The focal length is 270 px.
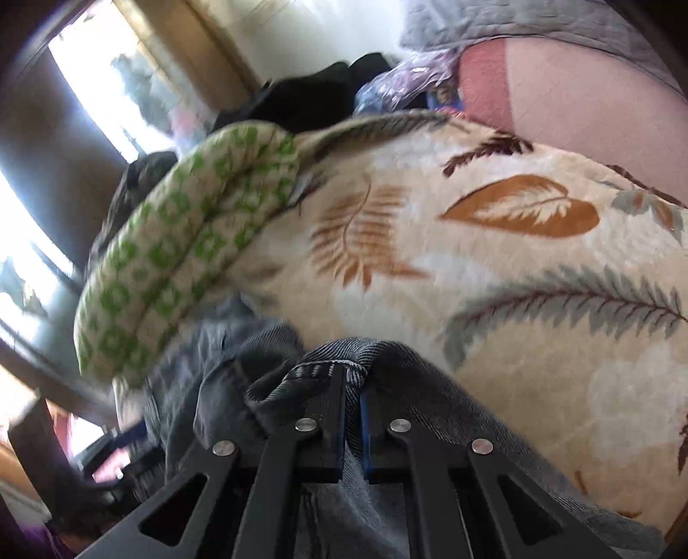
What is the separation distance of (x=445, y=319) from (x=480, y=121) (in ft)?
1.105

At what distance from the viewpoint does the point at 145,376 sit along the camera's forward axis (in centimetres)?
28.6

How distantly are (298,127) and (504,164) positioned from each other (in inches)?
15.31

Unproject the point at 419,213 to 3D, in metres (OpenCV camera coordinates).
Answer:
(0.074, -0.094, 0.260)

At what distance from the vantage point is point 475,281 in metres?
0.193

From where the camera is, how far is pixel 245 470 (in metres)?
0.062

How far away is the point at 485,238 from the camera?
209 millimetres

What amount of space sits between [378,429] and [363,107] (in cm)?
50.2

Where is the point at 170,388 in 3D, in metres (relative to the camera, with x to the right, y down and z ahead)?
(-0.162, 0.078, 0.190)

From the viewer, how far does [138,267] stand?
252mm

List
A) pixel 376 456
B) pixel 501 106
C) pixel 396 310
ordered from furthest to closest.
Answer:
1. pixel 501 106
2. pixel 396 310
3. pixel 376 456

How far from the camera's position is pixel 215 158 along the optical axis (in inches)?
10.97

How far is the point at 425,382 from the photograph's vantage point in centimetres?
12.5

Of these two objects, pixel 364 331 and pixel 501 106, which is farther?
pixel 501 106

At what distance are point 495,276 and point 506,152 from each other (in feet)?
0.730

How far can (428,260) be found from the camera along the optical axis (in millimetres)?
223

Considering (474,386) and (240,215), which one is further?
(240,215)
